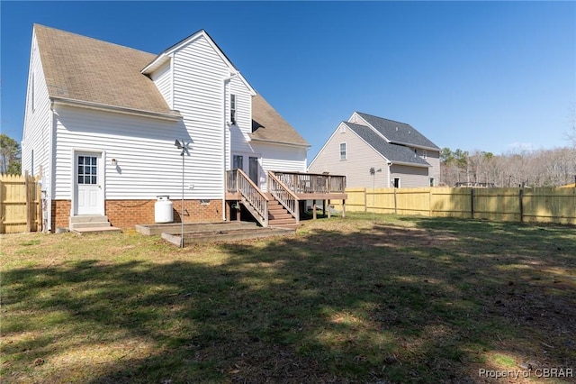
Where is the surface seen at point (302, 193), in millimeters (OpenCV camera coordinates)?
(678, 62, 14750)

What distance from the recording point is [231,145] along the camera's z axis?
48.4 feet

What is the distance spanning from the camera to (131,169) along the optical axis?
1166cm

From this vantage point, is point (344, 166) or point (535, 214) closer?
point (535, 214)

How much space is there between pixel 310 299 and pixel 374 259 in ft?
10.1

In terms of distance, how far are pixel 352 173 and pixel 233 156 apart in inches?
658

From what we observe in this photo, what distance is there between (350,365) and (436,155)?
36.0 metres

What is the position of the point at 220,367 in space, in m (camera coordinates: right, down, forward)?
(-0.57, 1.49, 2.75)

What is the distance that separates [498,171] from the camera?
60.0 metres

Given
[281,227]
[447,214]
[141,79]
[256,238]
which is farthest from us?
[447,214]

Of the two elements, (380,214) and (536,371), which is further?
(380,214)

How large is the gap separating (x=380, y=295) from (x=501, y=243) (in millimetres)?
6665

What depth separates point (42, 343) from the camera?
3184mm

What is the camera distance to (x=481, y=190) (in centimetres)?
1744

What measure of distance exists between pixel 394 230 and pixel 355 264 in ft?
20.9

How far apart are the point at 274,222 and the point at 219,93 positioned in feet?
20.1

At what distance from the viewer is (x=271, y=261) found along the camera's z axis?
22.5 feet

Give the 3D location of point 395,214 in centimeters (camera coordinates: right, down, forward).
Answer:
(714, 146, 2142)

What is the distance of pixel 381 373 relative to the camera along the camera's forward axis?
266 centimetres

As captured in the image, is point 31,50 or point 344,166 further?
point 344,166

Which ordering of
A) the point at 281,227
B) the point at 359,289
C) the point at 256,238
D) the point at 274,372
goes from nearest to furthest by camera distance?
the point at 274,372 → the point at 359,289 → the point at 256,238 → the point at 281,227

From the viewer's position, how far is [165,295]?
466 cm

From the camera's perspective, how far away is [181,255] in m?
7.28
